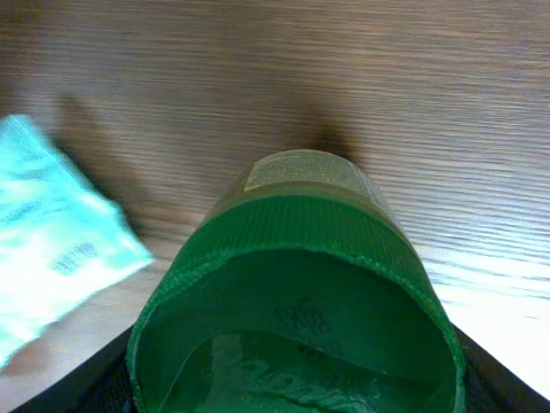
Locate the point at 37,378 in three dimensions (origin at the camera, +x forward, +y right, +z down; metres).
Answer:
(0.242, -0.153, 0.110)

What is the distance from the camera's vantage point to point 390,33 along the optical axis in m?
0.138

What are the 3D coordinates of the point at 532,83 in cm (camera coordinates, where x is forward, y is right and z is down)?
(13.5, 9.7, -4.6)

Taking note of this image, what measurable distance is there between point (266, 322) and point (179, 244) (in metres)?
0.107

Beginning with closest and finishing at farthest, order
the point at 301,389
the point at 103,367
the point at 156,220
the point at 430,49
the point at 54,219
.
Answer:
the point at 103,367
the point at 301,389
the point at 430,49
the point at 54,219
the point at 156,220

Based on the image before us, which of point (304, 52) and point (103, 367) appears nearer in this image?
point (103, 367)

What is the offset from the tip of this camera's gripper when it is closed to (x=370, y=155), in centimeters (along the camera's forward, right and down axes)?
(6.1, 3.7, -5.6)

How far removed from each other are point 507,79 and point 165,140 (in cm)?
14.2

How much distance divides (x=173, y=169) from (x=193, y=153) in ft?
0.042

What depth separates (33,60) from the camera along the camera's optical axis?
167 millimetres

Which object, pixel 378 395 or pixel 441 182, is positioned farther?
pixel 441 182

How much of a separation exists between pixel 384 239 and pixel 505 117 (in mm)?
103

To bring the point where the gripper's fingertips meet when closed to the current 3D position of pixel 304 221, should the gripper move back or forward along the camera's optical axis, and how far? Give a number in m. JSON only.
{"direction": "back", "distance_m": 0.024}

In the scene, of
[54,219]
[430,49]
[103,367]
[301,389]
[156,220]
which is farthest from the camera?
[156,220]

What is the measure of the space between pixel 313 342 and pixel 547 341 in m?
0.149

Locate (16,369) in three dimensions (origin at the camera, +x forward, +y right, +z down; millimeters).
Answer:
(243, -166, 105)

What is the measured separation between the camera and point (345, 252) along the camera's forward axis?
64 millimetres

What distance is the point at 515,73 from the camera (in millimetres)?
135

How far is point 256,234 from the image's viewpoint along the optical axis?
0.067 m

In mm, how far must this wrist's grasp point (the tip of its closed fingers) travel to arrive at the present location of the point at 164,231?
110

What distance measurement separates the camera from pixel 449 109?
144 millimetres

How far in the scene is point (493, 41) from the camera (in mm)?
133

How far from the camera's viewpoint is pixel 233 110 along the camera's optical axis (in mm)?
159

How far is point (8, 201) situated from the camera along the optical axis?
0.517ft

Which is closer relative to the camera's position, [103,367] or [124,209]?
[103,367]

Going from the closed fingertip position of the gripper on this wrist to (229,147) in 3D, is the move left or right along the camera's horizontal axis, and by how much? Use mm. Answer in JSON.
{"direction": "left", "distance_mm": 23}

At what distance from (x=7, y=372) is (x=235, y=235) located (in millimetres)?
263
